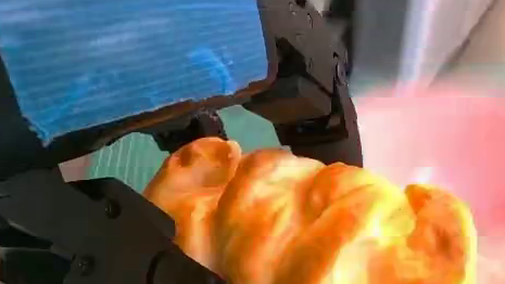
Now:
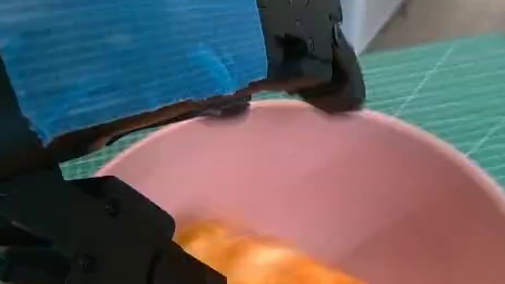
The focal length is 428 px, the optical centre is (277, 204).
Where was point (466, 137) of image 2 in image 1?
out of view
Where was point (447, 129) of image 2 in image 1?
out of view
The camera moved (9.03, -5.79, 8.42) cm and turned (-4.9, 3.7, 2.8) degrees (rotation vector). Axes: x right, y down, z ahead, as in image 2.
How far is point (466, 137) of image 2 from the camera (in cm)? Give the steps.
Match in image 1: out of view, so can't triangulate
Depth by eye: about 35.1 cm
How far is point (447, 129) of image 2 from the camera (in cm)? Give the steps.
Match in image 1: out of view, so can't triangulate
Depth by eye: about 35.9 cm
